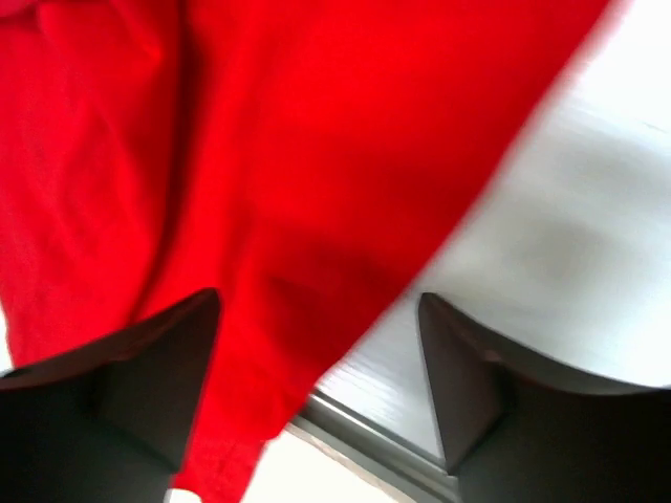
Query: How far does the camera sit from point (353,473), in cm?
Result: 21.1
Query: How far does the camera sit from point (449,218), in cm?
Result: 12.8
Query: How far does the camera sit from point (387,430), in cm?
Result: 18.9
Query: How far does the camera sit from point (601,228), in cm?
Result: 11.2
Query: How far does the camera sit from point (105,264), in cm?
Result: 19.5
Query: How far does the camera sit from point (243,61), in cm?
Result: 13.1
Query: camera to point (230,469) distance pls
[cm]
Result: 24.1
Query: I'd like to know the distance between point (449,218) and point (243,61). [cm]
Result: 8.2
